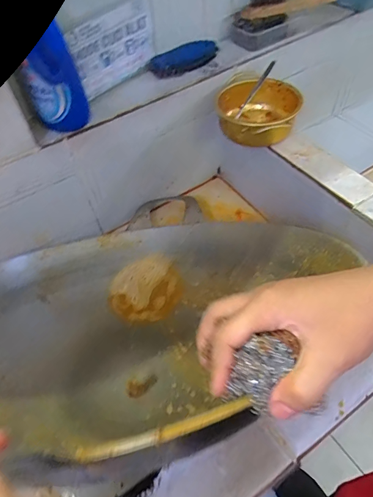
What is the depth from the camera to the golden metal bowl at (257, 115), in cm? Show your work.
Opposite edges: (216, 104), (303, 104)
Physical size across the line of sight ≈ 18.2 cm
Apparent size = 303 - 216 = 87 px
Focal length ≈ 360 px
Distance = focal length * physical size / apparent size = 360 * 18.2 / 87 = 75.3 cm
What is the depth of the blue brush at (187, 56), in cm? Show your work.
Opposite edges: (151, 72), (217, 45)
Physical size across the line of sight ≈ 14.9 cm
Apparent size = sqrt((217 - 151)^2 + (72 - 45)^2) = 71 px
Distance = focal length * physical size / apparent size = 360 * 14.9 / 71 = 75.5 cm
